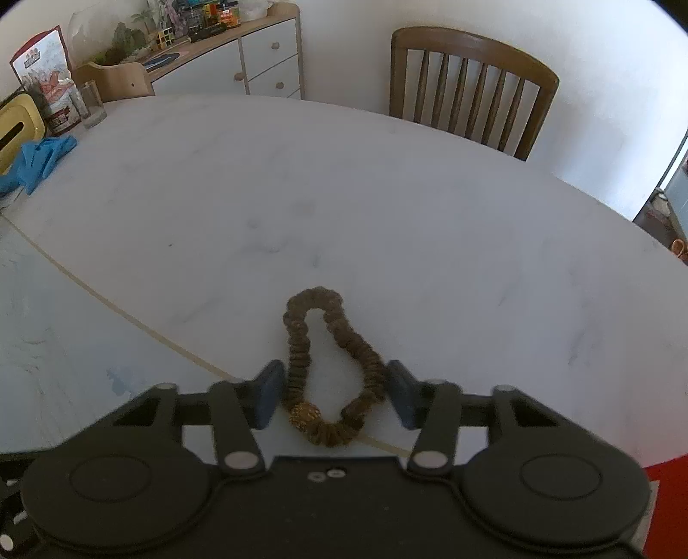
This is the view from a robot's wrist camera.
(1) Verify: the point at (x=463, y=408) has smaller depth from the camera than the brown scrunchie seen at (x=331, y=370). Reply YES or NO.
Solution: YES
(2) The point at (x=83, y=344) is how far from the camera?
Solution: about 17.9 cm
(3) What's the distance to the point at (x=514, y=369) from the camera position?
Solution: about 17.1 cm
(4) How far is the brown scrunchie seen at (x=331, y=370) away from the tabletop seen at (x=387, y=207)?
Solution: about 13.6 cm
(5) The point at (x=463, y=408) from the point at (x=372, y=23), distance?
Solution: about 104.2 cm
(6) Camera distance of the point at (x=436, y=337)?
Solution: about 18.4 cm
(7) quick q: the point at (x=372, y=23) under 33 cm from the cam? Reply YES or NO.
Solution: NO
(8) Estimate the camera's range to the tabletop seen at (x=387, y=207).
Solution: about 24.2 cm
